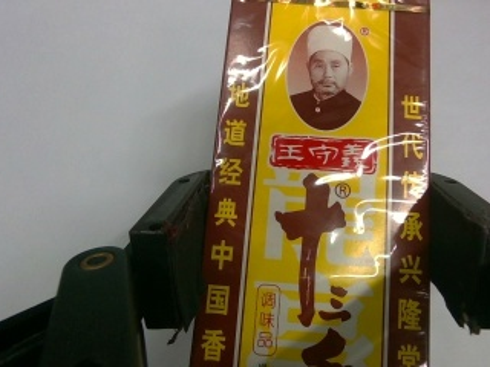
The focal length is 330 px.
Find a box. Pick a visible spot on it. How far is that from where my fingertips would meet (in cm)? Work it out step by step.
Where the fingertips would meet: at (310, 205), depth: about 11.4 cm
Box: at (325, 153), depth: about 8.0 cm
Forward = object depth - fingertip depth = 8.0 - 11.4 = -3.4 cm
Right of the fingertips: about 0.1 cm
Down from the fingertips: about -1.5 cm
Straight-line distance = sqrt(forward^2 + right^2 + down^2) = sqrt((-3.4)^2 + 0.1^2 + (-1.5)^2) = 3.7 cm
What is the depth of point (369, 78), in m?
0.084
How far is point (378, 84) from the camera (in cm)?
8.4
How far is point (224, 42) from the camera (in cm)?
17.2
